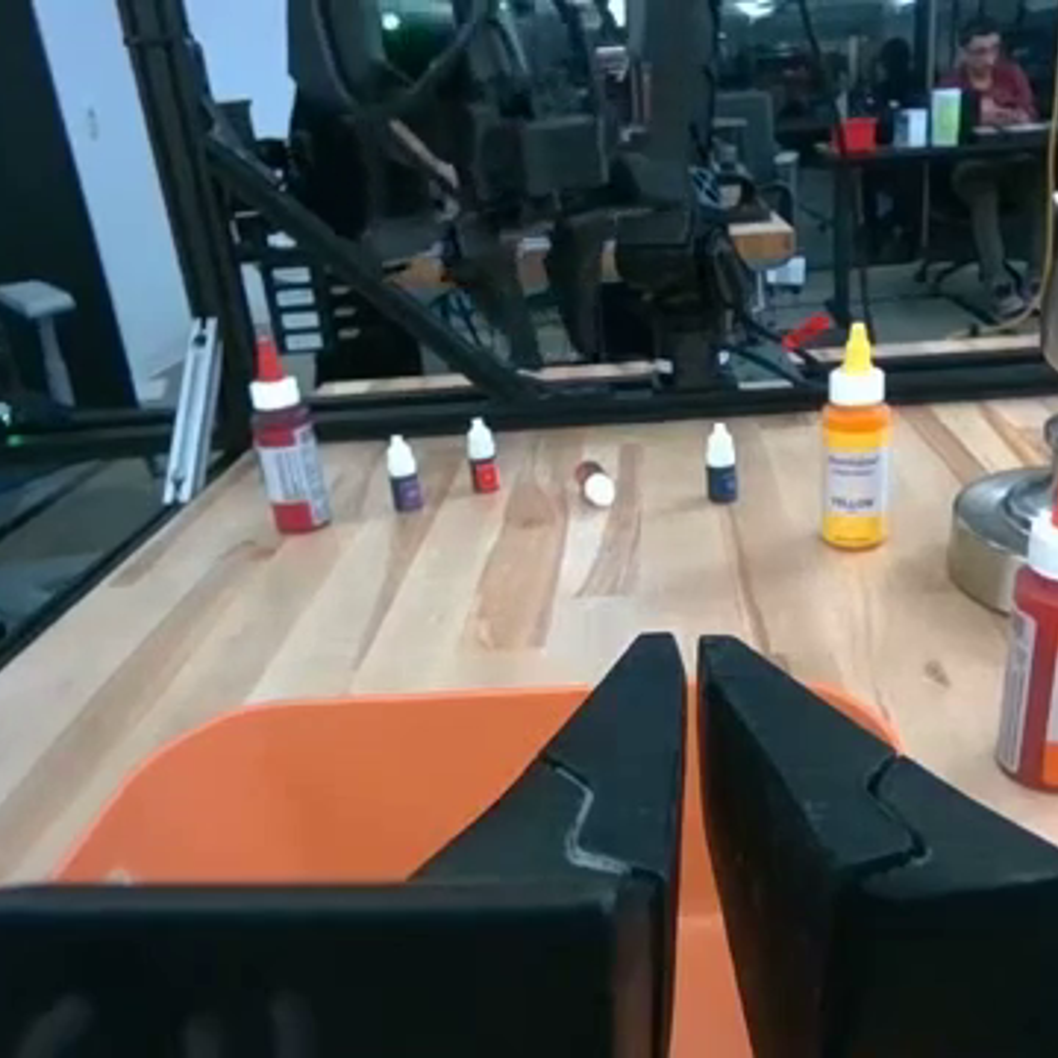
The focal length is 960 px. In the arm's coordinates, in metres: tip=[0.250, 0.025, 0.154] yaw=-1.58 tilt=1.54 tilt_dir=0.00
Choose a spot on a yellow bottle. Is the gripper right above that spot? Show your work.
Yellow bottle: at (856, 421)
Where the gripper would land: below the image
Error right in the image ≈ 0.103 m
Error up in the image ≈ 0.383 m
Image right, in the arm's axes = (cos(yaw), sin(yaw)) = (cos(-1.58), sin(-1.58)) = (-0.009, -1.000)
Image up, in the arm's axes = (-sin(yaw), cos(yaw)) = (1.000, -0.009)
Move = error right · image right + error up · image up = 0.103 · (-0.009, -1.000) + 0.383 · (1.000, -0.009) = (0.382, -0.106) m
Target = tip + move = (0.250, 0.025) + (0.382, -0.106) = (0.632, -0.081) m
Distance to move = √(0.382² + (-0.106)²) = 0.396 m
Lined up (within 0.02 m)? 0.396 ≥ 0.02, so no
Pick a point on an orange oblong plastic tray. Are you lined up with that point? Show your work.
Orange oblong plastic tray: at (268, 803)
Where the gripper would land: below the image
Error right in the image ≈ -0.125 m
Error up in the image ≈ 0.134 m
Image right, in the arm's axes = (cos(yaw), sin(yaw)) = (cos(-1.58), sin(-1.58)) = (-0.009, -1.000)
Image up, in the arm's axes = (-sin(yaw), cos(yaw)) = (1.000, -0.009)
Move = error right · image right + error up · image up = -0.125 · (-0.009, -1.000) + 0.134 · (1.000, -0.009) = (0.135, 0.124) m
Target = tip + move = (0.250, 0.025) + (0.135, 0.124) = (0.385, 0.149) m
Distance to move = √(0.135² + 0.124²) = 0.183 m
Lined up (within 0.02 m)? 0.183 ≥ 0.02, so no
